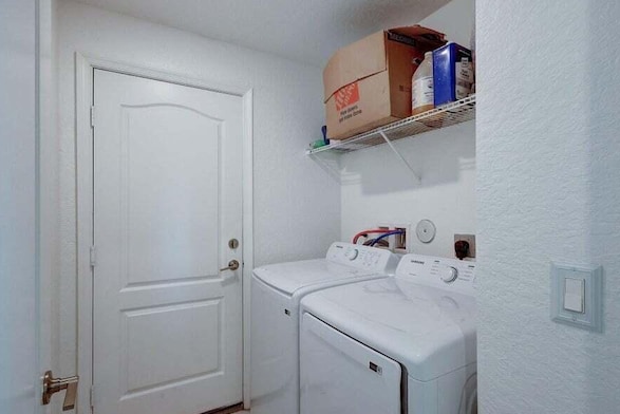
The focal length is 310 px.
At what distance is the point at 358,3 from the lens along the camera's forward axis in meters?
1.64

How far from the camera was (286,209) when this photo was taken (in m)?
2.24

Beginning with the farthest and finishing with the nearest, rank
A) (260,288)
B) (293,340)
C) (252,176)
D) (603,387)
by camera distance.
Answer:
1. (252,176)
2. (260,288)
3. (293,340)
4. (603,387)

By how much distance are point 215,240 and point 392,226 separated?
1.14 metres

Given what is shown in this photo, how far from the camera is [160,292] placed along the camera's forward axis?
189 centimetres

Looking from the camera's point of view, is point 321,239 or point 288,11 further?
point 321,239

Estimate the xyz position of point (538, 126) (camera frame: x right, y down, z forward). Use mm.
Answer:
(475, -168, 630)

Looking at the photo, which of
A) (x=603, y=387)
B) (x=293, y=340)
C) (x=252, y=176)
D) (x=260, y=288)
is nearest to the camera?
(x=603, y=387)

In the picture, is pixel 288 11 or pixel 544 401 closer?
pixel 544 401

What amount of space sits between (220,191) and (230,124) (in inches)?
18.0

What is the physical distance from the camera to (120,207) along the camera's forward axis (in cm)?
180

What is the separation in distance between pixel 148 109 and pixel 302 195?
1114mm

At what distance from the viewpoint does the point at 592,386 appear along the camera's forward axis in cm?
57

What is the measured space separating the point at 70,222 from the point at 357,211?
1.72 meters

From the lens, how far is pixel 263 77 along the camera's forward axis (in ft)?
7.18

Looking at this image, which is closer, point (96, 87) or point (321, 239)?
point (96, 87)

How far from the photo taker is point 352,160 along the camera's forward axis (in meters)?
2.32

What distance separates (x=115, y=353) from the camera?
178 centimetres

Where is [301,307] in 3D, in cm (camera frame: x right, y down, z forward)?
(-3, 41, 127)

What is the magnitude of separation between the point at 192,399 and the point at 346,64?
2170 millimetres

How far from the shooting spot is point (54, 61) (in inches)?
60.9

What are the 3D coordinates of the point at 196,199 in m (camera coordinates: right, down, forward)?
(-0.71, -0.05, 1.98)

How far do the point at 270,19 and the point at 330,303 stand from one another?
5.29ft
